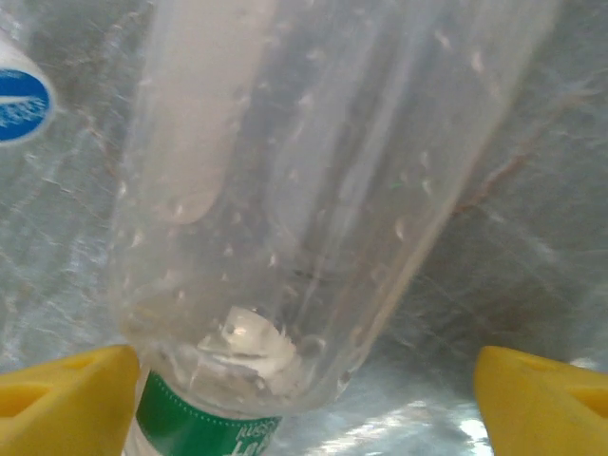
Prompt: Which is closer: the point at [92, 325], the point at [339, 43]?
Response: the point at [339, 43]

Prompt: Estimate how far from the lens the point at [198, 194] is.
Response: roughly 0.124 m

Prompt: The point at [236, 440] is how far from the camera?
Response: roughly 0.078 m

